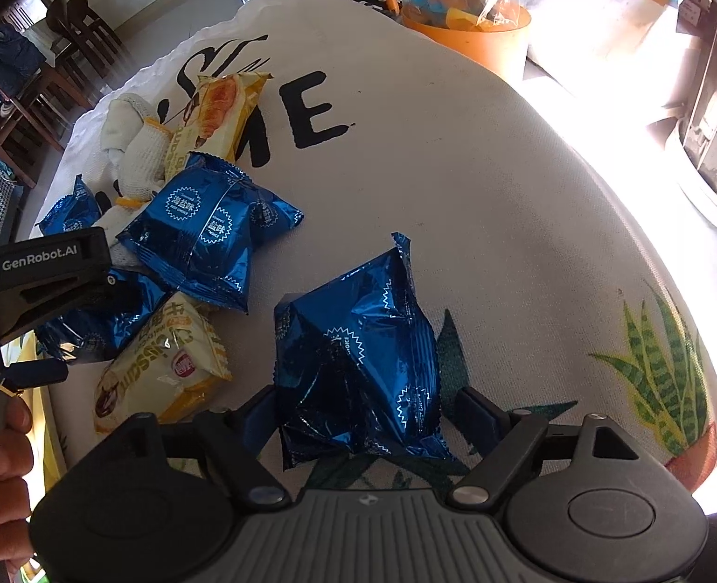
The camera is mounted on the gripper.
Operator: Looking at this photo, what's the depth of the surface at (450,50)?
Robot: Approx. 10.0 in
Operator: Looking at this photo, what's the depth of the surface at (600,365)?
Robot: Approx. 5.5 in
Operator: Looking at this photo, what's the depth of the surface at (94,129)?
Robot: Approx. 14.0 in
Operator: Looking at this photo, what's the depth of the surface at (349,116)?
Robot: Approx. 9.8 in
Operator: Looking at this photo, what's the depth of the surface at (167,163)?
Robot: Approx. 8.9 in
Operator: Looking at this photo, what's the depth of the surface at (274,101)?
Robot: Approx. 10.4 in
